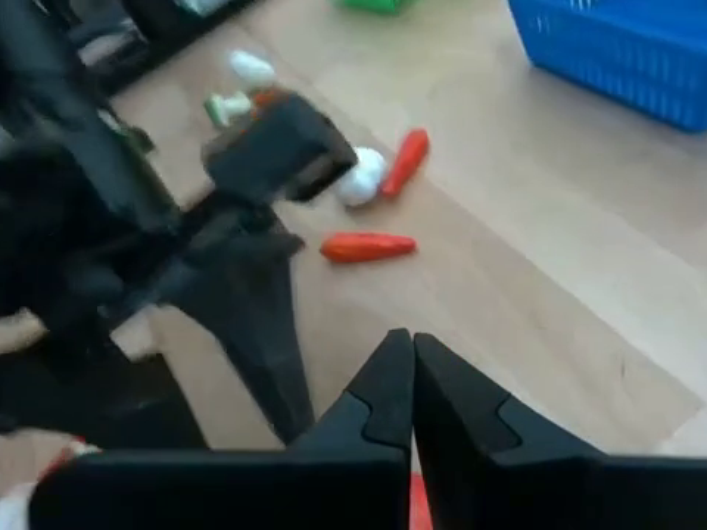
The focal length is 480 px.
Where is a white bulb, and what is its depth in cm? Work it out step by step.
Position in the image: (360, 183)
Opposite edges: (347, 205), (377, 151)
Size in pixels = sqrt((377 - 347)^2 + (205 - 151)^2) = 62 px
Real size: about 3.7 cm
Depth = focal length * real size / size in pixels = 480 * 3.7 / 62 = 28.6 cm
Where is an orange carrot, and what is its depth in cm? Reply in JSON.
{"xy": [416, 146], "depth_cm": 30.0}
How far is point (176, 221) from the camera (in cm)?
16.0
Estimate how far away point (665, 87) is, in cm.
23.8
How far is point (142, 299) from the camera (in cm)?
16.7
